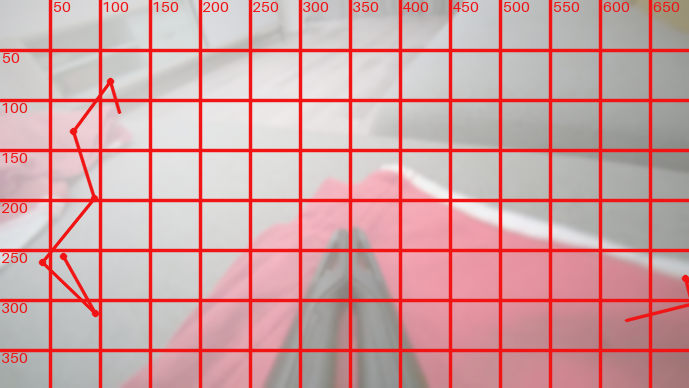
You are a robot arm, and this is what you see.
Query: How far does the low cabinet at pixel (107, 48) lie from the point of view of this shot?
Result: 148.2 cm
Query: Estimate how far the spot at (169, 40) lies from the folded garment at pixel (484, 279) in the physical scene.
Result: 226.7 cm
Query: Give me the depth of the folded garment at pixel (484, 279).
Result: 11.7 cm
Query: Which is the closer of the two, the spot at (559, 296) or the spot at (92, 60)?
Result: The spot at (559, 296)
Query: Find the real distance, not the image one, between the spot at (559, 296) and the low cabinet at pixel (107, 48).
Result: 226.1 cm
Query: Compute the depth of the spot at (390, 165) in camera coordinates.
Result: 20.8 cm
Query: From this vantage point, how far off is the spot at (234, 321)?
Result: 10.7 cm
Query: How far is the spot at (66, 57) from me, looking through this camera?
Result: 134.8 cm
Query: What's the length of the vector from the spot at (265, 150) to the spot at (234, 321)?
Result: 18.2 cm
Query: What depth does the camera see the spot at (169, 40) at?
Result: 165.7 cm
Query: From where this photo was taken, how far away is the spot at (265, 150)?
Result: 25.2 cm
